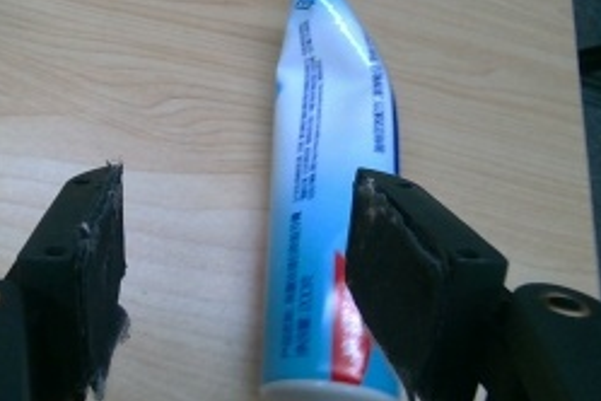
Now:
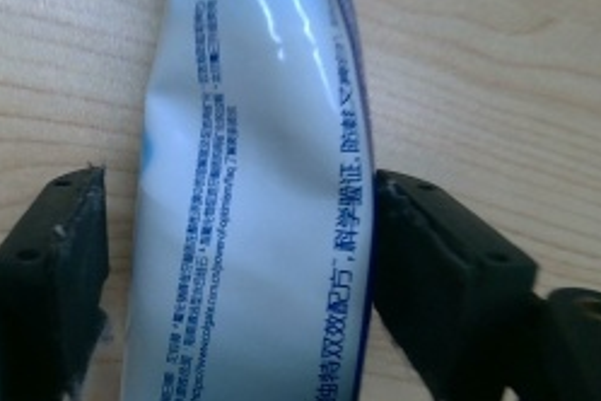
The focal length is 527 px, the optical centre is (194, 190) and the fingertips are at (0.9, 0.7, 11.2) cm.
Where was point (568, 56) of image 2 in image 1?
[507, 85]
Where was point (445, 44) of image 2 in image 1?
[430, 78]
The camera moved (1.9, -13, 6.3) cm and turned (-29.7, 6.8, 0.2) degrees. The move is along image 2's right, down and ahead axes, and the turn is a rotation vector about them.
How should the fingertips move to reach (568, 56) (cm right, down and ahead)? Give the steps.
Same point in image 1: (507, 85)
Lens distortion: small
With the camera's turn undone = (507, 85) rotated by (29.7, -6.8, -0.2) degrees = (499, -246)
Disparity in y = -246 - 56 = -302 px
Pixels from centre = -246 - 190 = -436 px
Depth = (focal length * move down - pixels from centre * move ahead) / disparity = (527 * (-13) - (-436) * 6.3) / (-302) = (-6851 - (-2746.8)) / (-302) = -4104.2 / (-302) = 13.6 cm
Right of the camera ~ 9.8 cm
Down from the camera ~ -3.5 cm
From the fingertips = (right, down, depth) - fingertips = (9.8, -3.5, 13.6) - (0.9, 0.7, 11.2) = (8.9, -4.2, 2.4) cm
Between the fingers? no
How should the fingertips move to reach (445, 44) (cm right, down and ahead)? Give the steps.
Same point in image 1: (430, 78)
Lens distortion: small
With the camera's turn undone = (430, 78) rotated by (29.7, -6.8, -0.2) degrees = (414, -263)
Disparity in y = -263 - 44 = -307 px
Pixels from centre = -263 - 190 = -453 px
Depth = (focal length * move down - pixels from centre * move ahead) / disparity = (527 * (-13) - (-453) * 6.3) / (-307) = (-6851 - (-2853.9)) / (-307) = -3997.1 / (-307) = 13.0 cm
Right of the camera = (x - centre x) * depth / focal length = (445 - 194) * 13.0 / 527 = 6.2 cm
Down from the camera = (y - centre y) * depth / focal length = (44 - 190) * 13.0 / 527 = -3.6 cm
From the fingertips = (right, down, depth) - fingertips = (6.2, -3.6, 13.0) - (0.9, 0.7, 11.2) = (5.3, -4.3, 1.8) cm
Between the fingers? no
